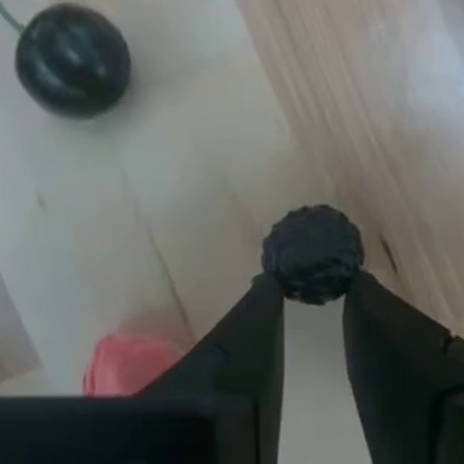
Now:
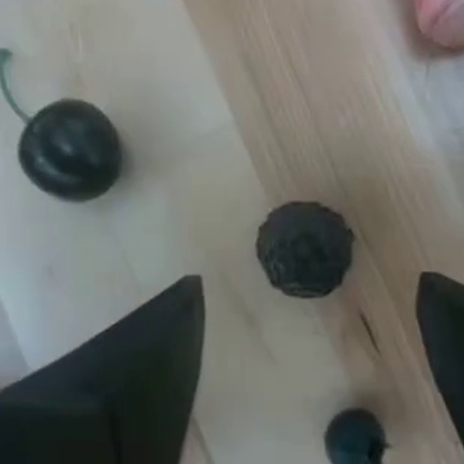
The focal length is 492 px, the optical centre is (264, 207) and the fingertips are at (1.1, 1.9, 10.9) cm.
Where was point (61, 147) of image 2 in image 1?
[66, 54]
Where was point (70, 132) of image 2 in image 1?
[75, 38]
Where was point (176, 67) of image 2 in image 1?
out of view
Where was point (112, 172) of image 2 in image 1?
[120, 86]
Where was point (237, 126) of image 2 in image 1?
[254, 43]
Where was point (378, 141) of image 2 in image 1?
[404, 62]
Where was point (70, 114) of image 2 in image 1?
[73, 19]
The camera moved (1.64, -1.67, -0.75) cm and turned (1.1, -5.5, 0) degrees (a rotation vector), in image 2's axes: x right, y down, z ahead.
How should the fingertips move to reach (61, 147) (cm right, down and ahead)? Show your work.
In image 1: (66, 54)
Lens distortion: small
Without the rotation = (66, 54) rotated by (-1.1, 5.5, 0) degrees = (120, 69)
Parallax in y = 69 - 147 = -78 px
Pixels from centre = 69 - 207 = -138 px
Depth = (focal length * move down - pixels from centre * move ahead) / parallax = (492 * (-1.67) - (-138) * (-0.75)) / (-78) = (-821.64 - 103.5) / (-78) = -925.14 / (-78) = 11.9 cm
Right of the camera = (x - centre x) * depth / focal length = (61 - 264) * 11.9 / 492 = -4.9 cm
Down from the camera = (y - centre y) * depth / focal length = (147 - 207) * 11.9 / 492 = -1.5 cm
From the fingertips = (right, down, depth) - fingertips = (-4.9, -1.5, 11.9) - (1.1, 1.9, 10.9) = (-6.0, -3.4, 1.0) cm
Between the fingers? no
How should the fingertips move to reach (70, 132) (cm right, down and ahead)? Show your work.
In image 1: (75, 38)
Lens distortion: small
Without the rotation = (75, 38) rotated by (-1.1, 5.5, 0) degrees = (128, 54)
Parallax in y = 54 - 132 = -78 px
Pixels from centre = 54 - 207 = -153 px
Depth = (focal length * move down - pixels from centre * move ahead) / parallax = (492 * (-1.67) - (-153) * (-0.75)) / (-78) = (-821.64 - 114.75) / (-78) = -936.39 / (-78) = 12.0 cm
Right of the camera = (x - centre x) * depth / focal length = (70 - 264) * 12.0 / 492 = -4.7 cm
Down from the camera = (y - centre y) * depth / focal length = (132 - 207) * 12.0 / 492 = -1.8 cm
From the fingertips = (right, down, depth) - fingertips = (-4.7, -1.8, 12.0) - (1.1, 1.9, 10.9) = (-5.8, -3.7, 1.1) cm
Between the fingers? no
